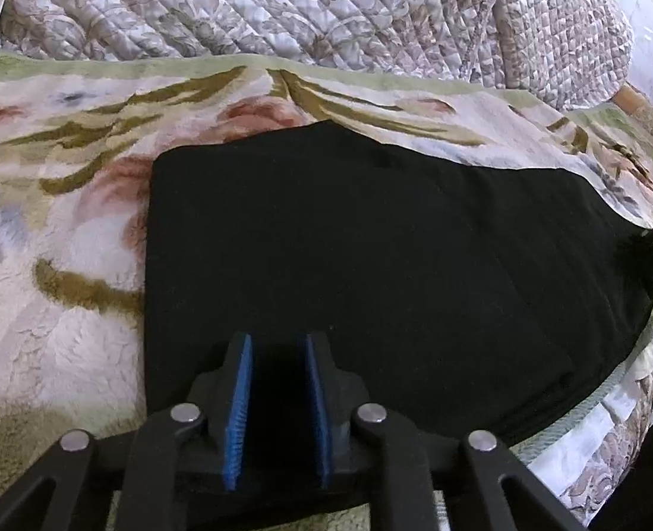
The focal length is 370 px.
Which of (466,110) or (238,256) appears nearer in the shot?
(238,256)

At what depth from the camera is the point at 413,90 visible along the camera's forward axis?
1.503ft

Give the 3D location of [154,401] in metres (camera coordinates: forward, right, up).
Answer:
(0.108, -0.056, -0.047)

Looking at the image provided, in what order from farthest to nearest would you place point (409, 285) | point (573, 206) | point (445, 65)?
point (445, 65)
point (573, 206)
point (409, 285)

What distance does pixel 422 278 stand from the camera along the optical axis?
171 millimetres

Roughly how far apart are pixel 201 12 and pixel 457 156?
36.4 centimetres

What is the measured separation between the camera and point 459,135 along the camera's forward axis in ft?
1.230

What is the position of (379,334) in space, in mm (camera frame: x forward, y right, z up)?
(147, 22, -28)

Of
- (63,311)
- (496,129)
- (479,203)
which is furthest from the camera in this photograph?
(496,129)

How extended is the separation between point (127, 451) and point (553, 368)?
0.609ft

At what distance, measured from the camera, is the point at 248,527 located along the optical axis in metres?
0.092

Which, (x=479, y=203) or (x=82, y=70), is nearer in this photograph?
(x=479, y=203)

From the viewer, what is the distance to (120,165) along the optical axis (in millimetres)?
213

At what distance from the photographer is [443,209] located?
0.218 meters

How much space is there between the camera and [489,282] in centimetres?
18.4

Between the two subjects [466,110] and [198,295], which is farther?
[466,110]

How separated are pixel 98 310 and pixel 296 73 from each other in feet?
1.196

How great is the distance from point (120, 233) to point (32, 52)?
41.1 cm

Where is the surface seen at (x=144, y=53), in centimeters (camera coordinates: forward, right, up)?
(37.8, -23.2, 28.0)

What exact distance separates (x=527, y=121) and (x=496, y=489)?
1.873 ft

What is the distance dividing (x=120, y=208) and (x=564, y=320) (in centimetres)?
26.7

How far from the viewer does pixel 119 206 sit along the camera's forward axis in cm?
18.6

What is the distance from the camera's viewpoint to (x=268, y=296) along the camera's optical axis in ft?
0.481
